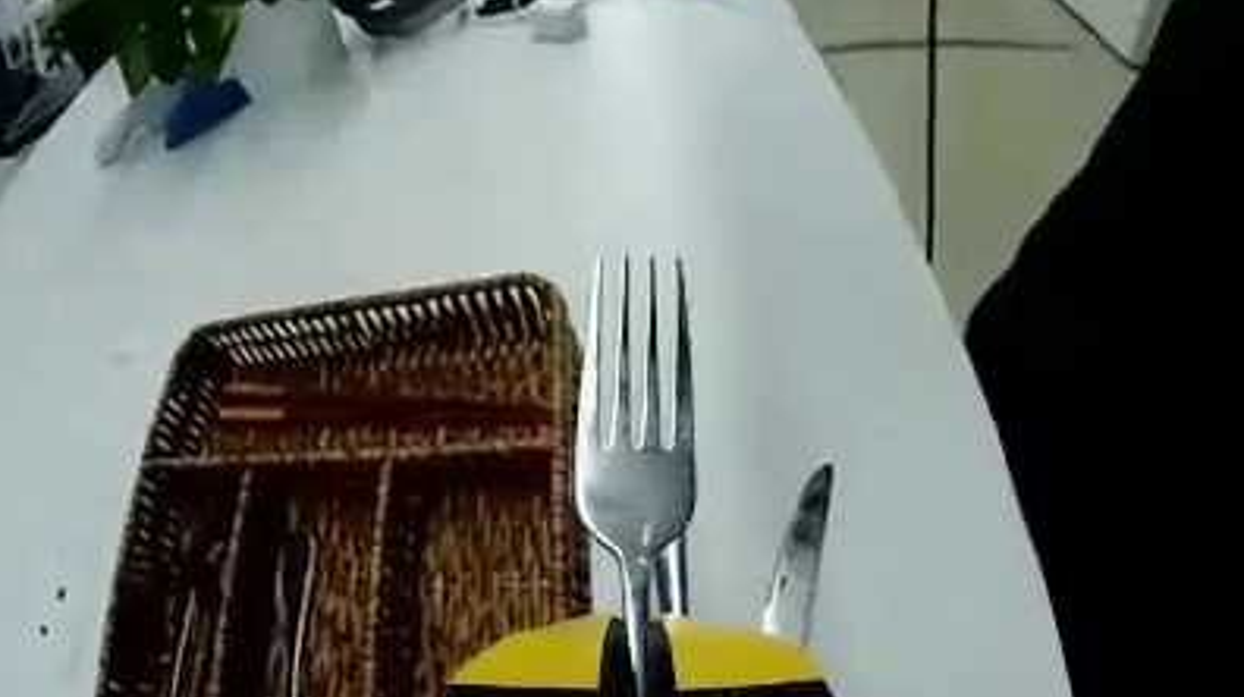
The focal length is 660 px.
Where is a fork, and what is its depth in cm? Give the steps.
Location: (632, 475)
Edge pixels: (576, 480), (692, 480)
Size in pixels = 692 − 576 = 116 px
Real size ≈ 2.5 cm
Depth = focal length × real size ÷ size in pixels = 660 × 2.5 ÷ 116 = 14.2 cm
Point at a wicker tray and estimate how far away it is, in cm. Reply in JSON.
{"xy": [416, 507], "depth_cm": 31.3}
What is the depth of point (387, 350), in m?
0.382
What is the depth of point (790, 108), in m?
0.487
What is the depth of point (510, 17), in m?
0.656
